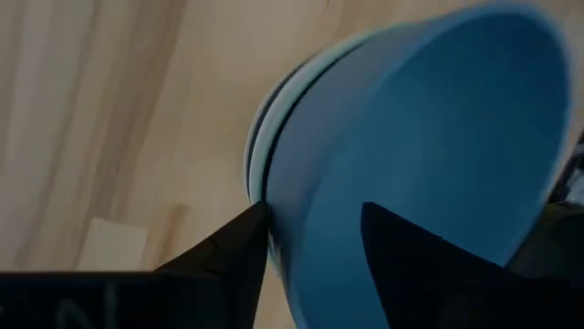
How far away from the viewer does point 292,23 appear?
0.233m

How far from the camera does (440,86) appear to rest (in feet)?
0.522

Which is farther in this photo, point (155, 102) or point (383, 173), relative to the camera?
point (155, 102)

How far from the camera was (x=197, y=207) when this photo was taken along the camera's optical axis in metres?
0.243

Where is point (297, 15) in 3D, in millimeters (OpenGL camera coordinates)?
(2, 119, -232)

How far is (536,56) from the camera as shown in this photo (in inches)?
5.10

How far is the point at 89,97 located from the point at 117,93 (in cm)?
1.8

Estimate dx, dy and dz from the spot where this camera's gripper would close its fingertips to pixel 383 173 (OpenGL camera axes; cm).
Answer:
(4.4, 1.6, -7.0)

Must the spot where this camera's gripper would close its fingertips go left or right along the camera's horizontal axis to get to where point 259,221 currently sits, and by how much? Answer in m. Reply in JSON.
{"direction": "left", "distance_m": 0.020}

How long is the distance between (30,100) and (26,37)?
3.9 centimetres

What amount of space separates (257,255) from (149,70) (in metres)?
0.184

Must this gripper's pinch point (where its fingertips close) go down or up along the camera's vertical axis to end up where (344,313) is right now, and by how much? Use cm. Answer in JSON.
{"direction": "down", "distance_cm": 4.9}

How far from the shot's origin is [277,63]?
0.236m

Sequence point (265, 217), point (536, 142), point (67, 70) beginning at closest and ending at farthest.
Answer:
point (265, 217)
point (536, 142)
point (67, 70)

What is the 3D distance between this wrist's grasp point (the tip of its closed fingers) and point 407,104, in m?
0.095

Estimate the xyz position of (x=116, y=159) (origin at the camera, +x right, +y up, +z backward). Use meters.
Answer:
(-0.131, 0.006, -0.217)

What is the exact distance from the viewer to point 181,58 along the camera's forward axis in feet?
0.706

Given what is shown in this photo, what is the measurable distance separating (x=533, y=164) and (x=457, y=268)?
13.7 centimetres

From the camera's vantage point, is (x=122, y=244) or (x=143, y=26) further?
(x=122, y=244)

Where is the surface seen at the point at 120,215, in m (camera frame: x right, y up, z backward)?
(-0.134, -0.037, -0.227)

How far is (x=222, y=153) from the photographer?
0.239m

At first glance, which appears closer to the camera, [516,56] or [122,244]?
[516,56]

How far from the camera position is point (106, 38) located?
199 mm

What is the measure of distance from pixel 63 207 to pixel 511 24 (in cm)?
28.6

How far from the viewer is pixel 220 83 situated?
0.227 meters

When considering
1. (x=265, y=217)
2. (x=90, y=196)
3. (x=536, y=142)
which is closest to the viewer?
(x=265, y=217)

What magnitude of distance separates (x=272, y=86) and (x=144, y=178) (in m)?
0.123
